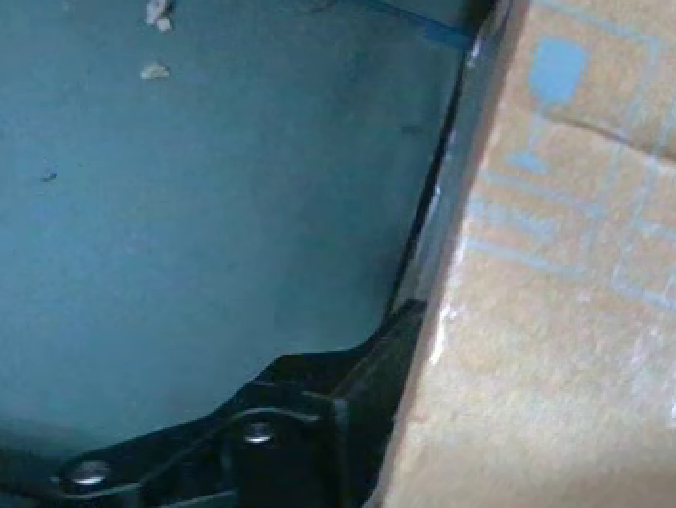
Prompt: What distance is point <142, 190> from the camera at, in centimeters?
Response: That's 25.4cm.

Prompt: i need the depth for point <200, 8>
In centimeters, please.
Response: The depth is 24.5cm.

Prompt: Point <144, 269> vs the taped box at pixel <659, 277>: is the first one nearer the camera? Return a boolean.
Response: false

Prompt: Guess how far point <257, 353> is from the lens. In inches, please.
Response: 10.2in from the camera.

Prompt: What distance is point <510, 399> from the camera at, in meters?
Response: Approximately 0.111m.

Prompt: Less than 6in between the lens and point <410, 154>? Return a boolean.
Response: false

